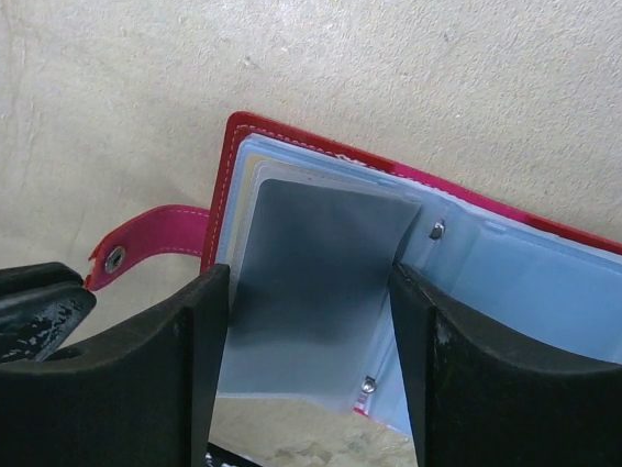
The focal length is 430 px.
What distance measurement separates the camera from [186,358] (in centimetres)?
9.6

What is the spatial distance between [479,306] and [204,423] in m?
0.090

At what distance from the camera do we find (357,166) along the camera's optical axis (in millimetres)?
140

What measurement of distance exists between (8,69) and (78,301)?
106 mm

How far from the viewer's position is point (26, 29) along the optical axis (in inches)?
6.38

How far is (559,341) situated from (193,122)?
0.473ft

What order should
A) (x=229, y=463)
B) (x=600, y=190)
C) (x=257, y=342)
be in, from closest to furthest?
(x=600, y=190) → (x=257, y=342) → (x=229, y=463)

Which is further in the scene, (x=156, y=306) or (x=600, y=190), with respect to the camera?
(x=600, y=190)

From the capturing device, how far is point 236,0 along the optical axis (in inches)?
5.34

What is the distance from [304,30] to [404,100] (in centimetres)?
3.8

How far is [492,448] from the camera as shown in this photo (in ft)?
0.221

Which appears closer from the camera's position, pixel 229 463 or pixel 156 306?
pixel 156 306

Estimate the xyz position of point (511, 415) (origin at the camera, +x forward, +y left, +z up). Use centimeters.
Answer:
(5.9, -2.8, -2.5)

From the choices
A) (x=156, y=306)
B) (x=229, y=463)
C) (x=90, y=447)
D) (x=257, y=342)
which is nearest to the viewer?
(x=90, y=447)

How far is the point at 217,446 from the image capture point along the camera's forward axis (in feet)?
0.725

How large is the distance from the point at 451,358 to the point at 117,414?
60 millimetres

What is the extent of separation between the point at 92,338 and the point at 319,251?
0.071 metres

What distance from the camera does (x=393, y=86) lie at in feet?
0.432

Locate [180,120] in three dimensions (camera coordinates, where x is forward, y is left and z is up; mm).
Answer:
(157, 48, 41)

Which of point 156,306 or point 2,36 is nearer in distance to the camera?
point 156,306

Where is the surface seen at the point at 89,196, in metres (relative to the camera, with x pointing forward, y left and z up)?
(0.184, 0.095, 0.016)

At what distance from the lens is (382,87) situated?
0.133 metres

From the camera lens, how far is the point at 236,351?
0.483 feet
